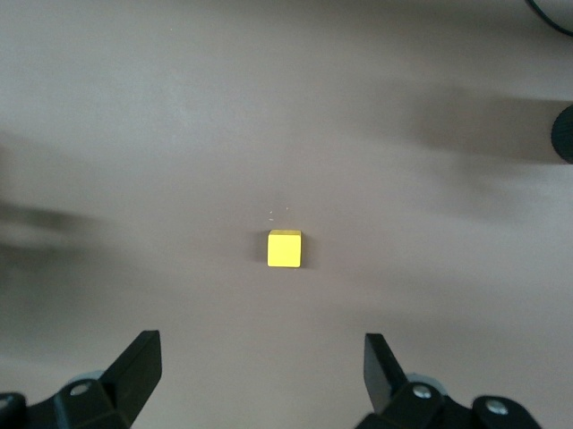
- Do you know how far the fingertips are from the yellow block at pixel [283, 240]?
- About 36.2 cm straight-line.
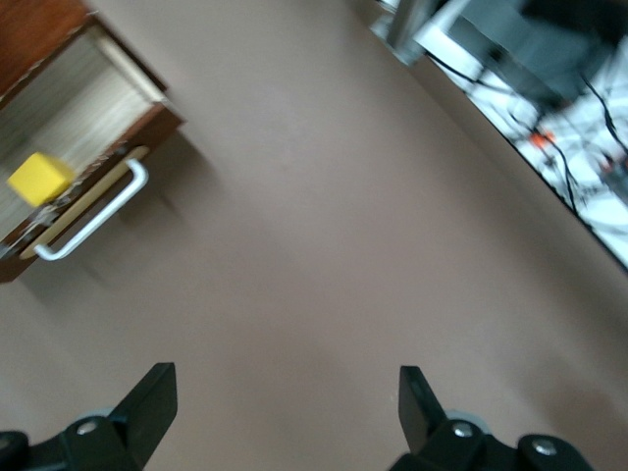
- Do you know how far the fingertips are from the yellow block at pixel [44, 176]?
- About 43.7 cm straight-line.
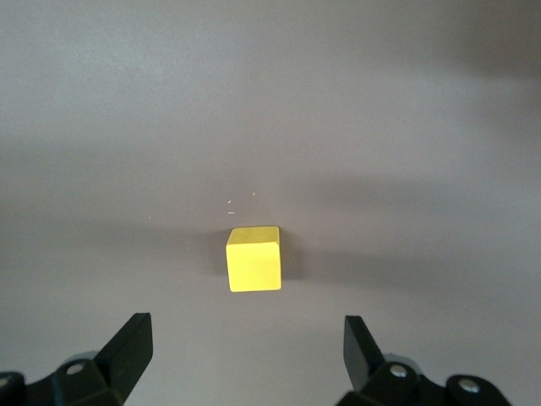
- Do you know how far the fingertips are from the yellow block at pixel [252, 249]?
- About 14.2 cm straight-line.
